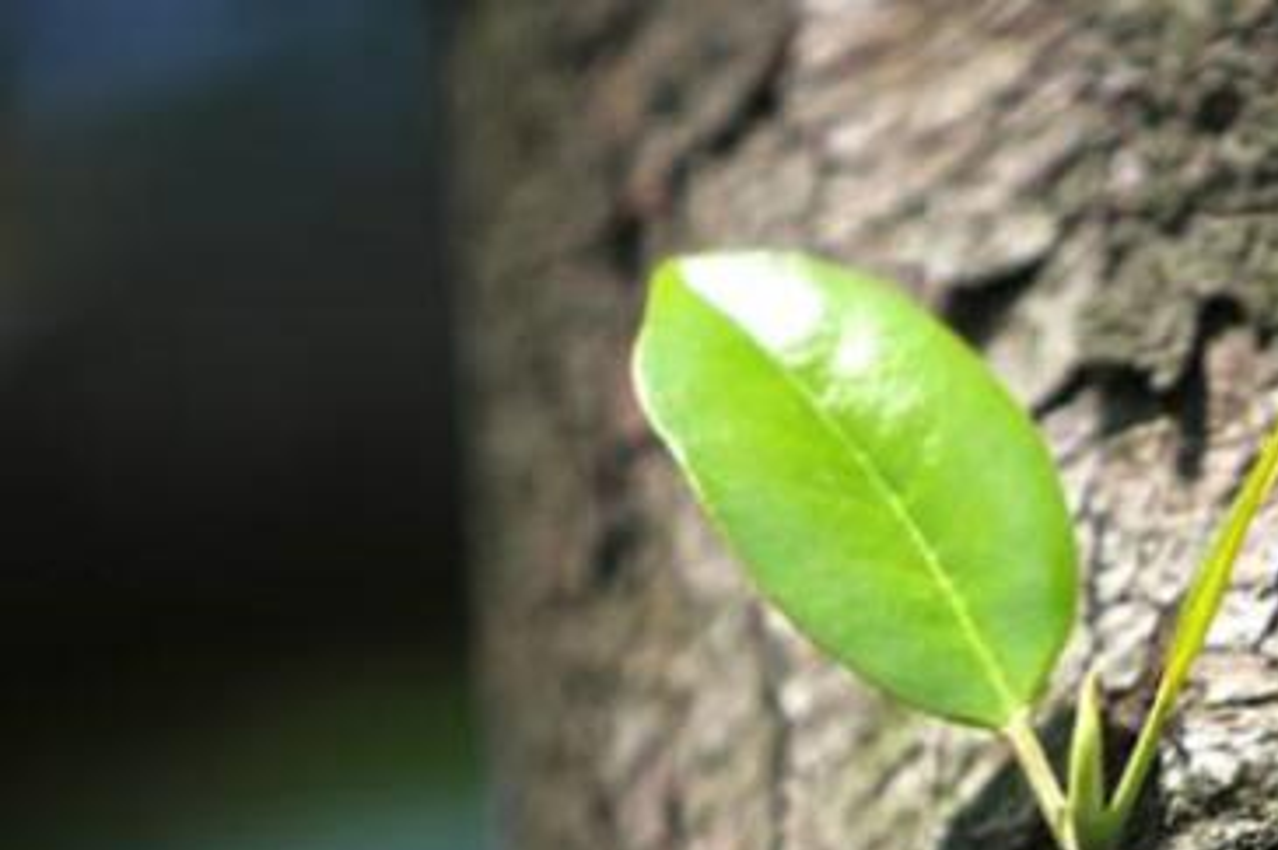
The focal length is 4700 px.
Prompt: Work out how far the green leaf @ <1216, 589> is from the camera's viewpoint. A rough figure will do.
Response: The green leaf @ <1216, 589> appears at a camera distance of 356 mm.

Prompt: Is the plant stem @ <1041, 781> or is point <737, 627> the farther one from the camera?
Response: For the plant stem @ <1041, 781> versus point <737, 627>, the deeper object is point <737, 627>.

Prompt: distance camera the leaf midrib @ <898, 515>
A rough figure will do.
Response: The camera's distance to the leaf midrib @ <898, 515> comes out to 373 mm.

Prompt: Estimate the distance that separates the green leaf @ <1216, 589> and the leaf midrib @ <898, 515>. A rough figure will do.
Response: Between the green leaf @ <1216, 589> and the leaf midrib @ <898, 515>, the distance is 30 mm.

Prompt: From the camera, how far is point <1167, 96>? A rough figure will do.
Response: Measured from the camera, point <1167, 96> is 425 mm away.

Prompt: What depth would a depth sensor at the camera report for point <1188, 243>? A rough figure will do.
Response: From where the picture was taken, point <1188, 243> is about 414 mm away.

